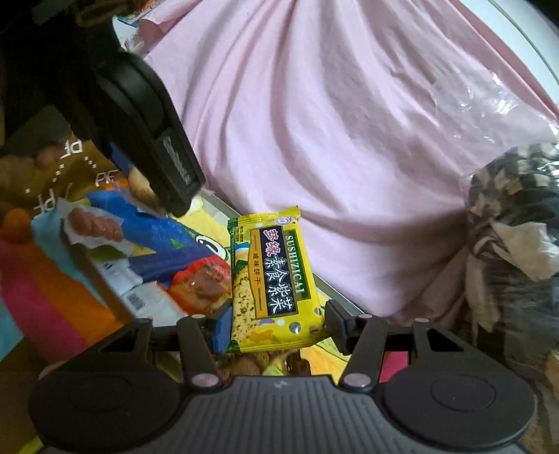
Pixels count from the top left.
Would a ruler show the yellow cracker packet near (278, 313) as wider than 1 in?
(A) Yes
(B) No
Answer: (A) Yes
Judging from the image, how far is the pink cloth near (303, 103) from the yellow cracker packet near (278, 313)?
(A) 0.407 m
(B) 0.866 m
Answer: (A) 0.407 m
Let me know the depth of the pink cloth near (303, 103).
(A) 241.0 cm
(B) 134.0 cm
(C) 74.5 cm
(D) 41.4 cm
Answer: (D) 41.4 cm
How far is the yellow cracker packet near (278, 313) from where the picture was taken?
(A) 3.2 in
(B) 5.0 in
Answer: (B) 5.0 in
